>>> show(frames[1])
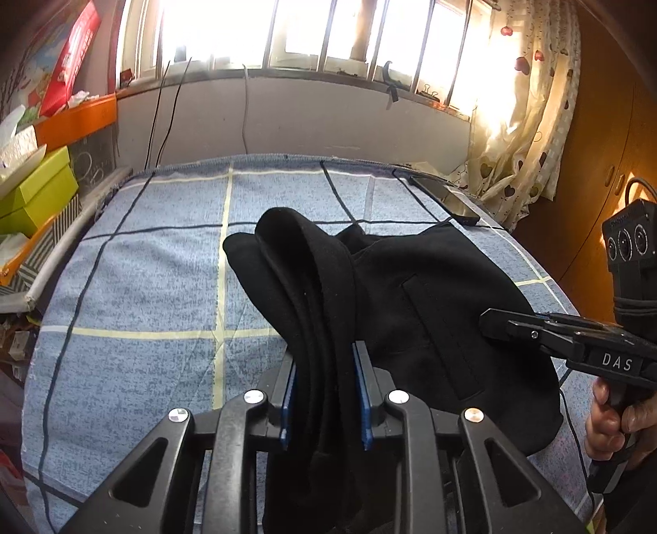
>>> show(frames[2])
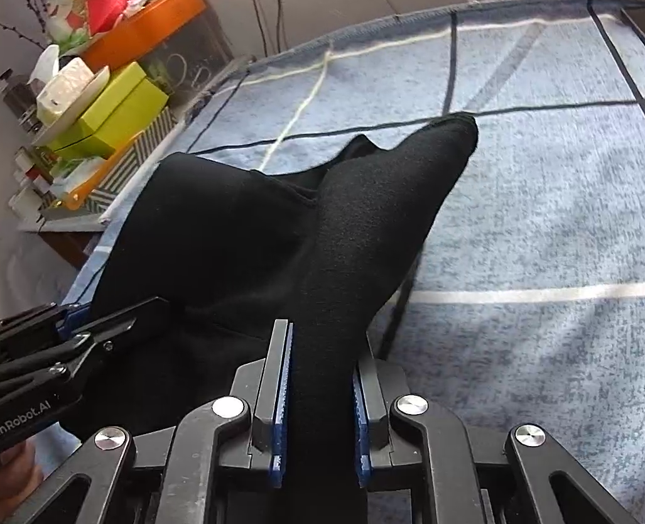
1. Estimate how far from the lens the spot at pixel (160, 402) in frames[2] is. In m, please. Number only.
0.160
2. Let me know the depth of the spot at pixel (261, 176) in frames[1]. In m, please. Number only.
0.388
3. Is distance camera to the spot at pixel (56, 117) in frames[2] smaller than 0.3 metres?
no
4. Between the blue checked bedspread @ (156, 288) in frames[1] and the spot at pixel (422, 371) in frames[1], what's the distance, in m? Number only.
0.231
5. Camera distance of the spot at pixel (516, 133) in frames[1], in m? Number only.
0.521
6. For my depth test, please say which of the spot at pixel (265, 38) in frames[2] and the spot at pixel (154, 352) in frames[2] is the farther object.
spot at pixel (265, 38) in frames[2]
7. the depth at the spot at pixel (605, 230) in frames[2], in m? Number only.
0.162
